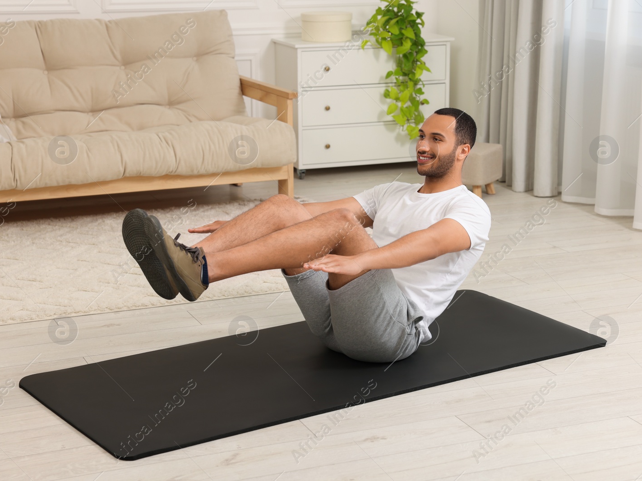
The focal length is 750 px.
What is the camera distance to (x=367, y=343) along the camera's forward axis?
190 cm

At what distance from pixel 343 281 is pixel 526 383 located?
60cm

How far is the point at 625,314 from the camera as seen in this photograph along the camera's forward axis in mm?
2458

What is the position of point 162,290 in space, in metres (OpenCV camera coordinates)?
(-0.36, 0.11, 1.70)

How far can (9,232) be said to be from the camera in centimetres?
339

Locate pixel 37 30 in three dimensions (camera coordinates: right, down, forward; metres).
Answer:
(-1.47, -1.09, 3.90)

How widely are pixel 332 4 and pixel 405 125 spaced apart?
3.03 feet

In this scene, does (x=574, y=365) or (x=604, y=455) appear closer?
(x=604, y=455)

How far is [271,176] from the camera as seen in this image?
3759 mm

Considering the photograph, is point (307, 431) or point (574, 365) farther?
point (574, 365)

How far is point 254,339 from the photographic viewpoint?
7.39 feet

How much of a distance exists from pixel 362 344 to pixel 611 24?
2.40 metres

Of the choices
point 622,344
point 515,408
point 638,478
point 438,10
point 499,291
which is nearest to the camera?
point 638,478

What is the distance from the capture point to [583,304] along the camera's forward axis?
2561mm

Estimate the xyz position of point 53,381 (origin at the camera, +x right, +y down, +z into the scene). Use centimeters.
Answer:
(-71, 37, 200)

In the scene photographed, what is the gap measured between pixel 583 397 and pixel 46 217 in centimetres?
274

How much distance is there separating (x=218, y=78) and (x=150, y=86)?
369 mm

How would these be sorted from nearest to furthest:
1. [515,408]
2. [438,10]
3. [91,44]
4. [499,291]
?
[515,408], [499,291], [91,44], [438,10]

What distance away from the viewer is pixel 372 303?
1.80m

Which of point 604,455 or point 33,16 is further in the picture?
point 33,16

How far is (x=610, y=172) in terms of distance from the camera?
362 centimetres

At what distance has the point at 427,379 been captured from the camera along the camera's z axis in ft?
6.46

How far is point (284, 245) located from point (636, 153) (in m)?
2.44
